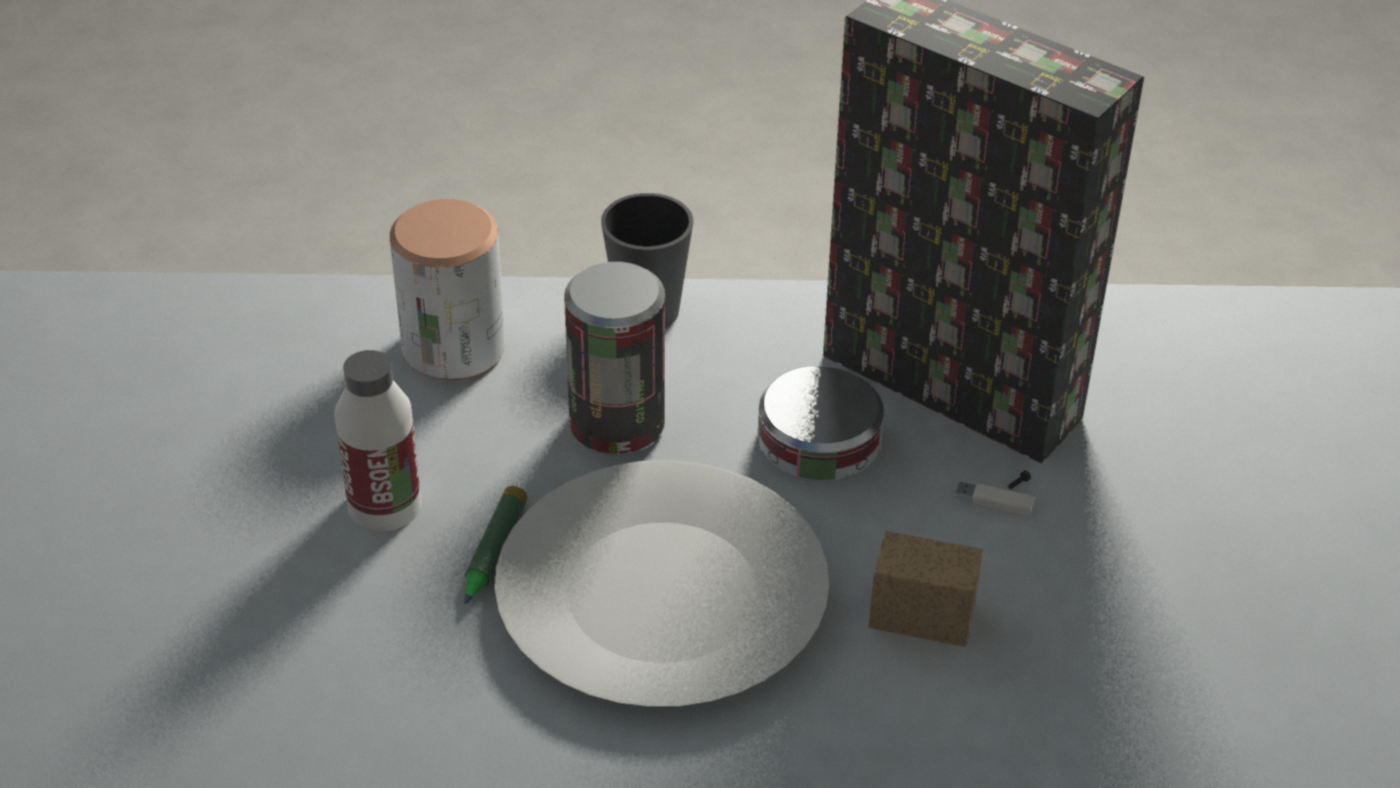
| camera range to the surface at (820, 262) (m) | 2.61 |
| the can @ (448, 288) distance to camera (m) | 1.44 |
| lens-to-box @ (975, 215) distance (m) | 1.36 |
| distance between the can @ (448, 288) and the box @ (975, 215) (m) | 0.36 |
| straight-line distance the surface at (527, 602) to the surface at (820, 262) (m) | 1.34 |
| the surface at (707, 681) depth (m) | 1.29 |
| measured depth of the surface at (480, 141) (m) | 2.79 |
